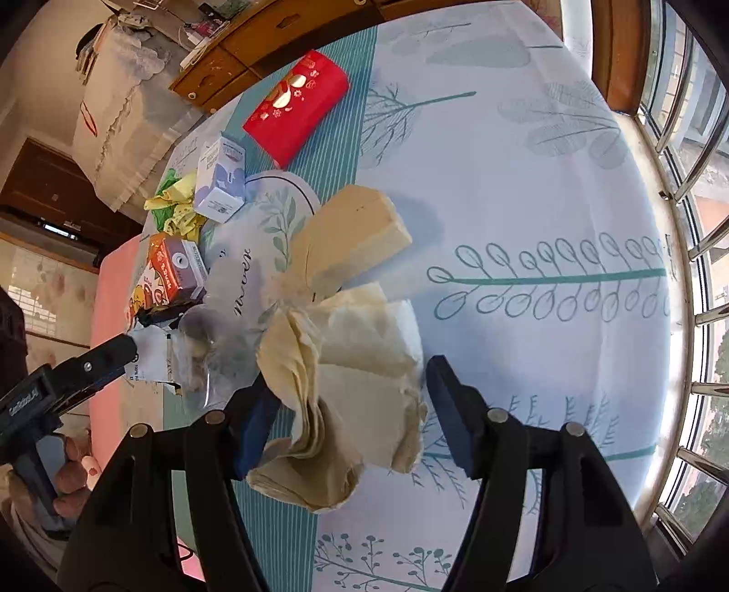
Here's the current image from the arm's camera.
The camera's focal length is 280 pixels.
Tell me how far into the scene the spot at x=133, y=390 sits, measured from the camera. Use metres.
approx. 0.308 metres
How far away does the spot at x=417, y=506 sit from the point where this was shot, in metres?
approx. 0.111 metres
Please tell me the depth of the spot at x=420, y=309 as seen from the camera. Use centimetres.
approx. 13.9 centimetres
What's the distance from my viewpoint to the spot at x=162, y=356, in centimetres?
approx. 15.8 centimetres
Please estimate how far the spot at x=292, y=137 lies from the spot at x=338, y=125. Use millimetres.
approx. 39 millimetres
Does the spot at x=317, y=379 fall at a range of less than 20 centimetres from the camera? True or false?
true
